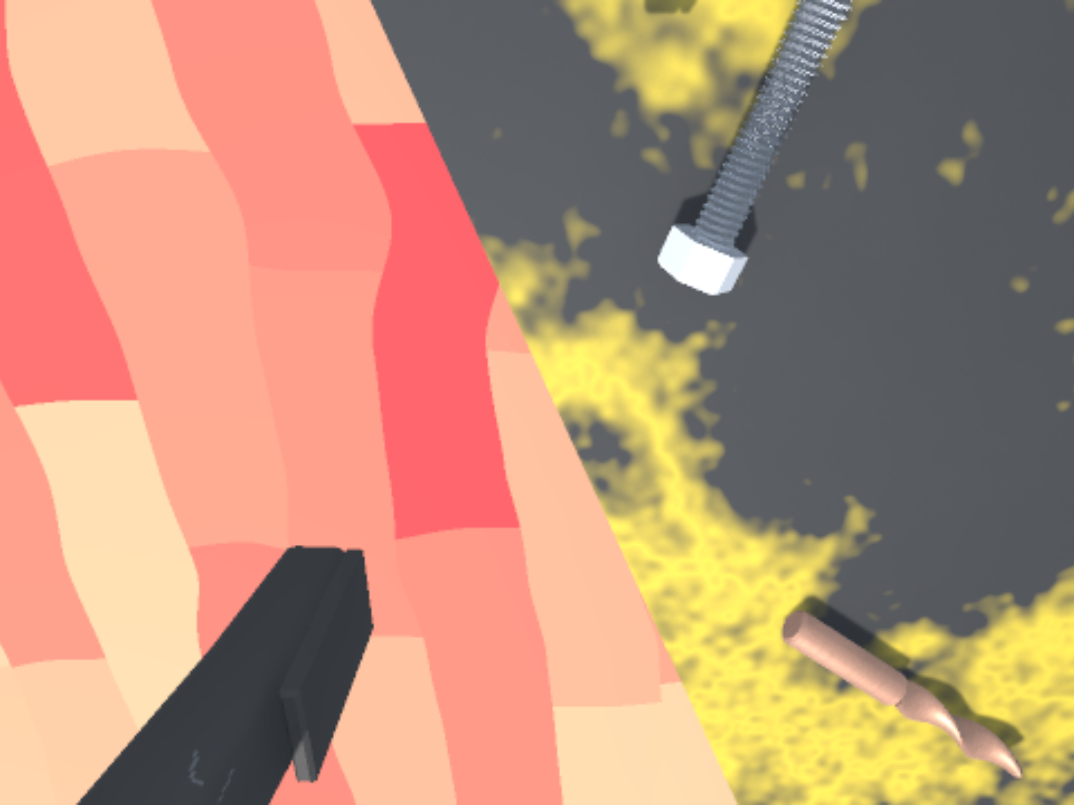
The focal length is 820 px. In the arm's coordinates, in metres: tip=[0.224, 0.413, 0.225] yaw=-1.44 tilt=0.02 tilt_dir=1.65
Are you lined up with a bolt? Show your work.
Bolt: at (712, 240)
Spot straight below the gripper: (669, 279)
Offset right in the image ≈ 0.009 m
Offset up in the image ≈ 0.015 m
Image right, in the arm's axes = (cos(yaw), sin(yaw)) = (cos(-1.44), sin(-1.44)) = (0.130, -0.991)
Image up, in the arm's axes = (-sin(yaw), cos(yaw)) = (0.991, 0.130)
Move = offset right · image right + offset up · image up = 0.009 · (0.130, -0.991) + 0.015 · (0.991, 0.130) = (0.016, -0.007) m
Goal = tip + move = (0.224, 0.413) + (0.016, -0.007) = (0.240, 0.406) m
Distance to move = √(0.016² + (-0.007)²) = 0.017 m
Lined up (within 0.02 m)? 0.017 < 0.02, so yes
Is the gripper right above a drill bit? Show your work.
Drill bit: at (891, 687)
Spot straight below the gripper: (669, 279)
Offset right in the image ≈ 0.080 m
Offset up in the image ≈ -0.135 m
Image right, in the arm's axes = (cos(yaw), sin(yaw)) = (cos(-1.44), sin(-1.44)) = (0.130, -0.991)
Image up, in the arm's axes = (-sin(yaw), cos(yaw)) = (0.991, 0.130)
Move = offset right · image right + offset up · image up = 0.080 · (0.130, -0.991) + (-0.135) · (0.991, 0.130) = (-0.123, -0.097) m
Goal = tip + move = (0.224, 0.413) + (-0.123, -0.097) = (0.101, 0.316) m
Distance to move = √((-0.123)² + (-0.097)²) = 0.157 m
Lined up (within 0.02 m)? 0.157 ≥ 0.02, so no
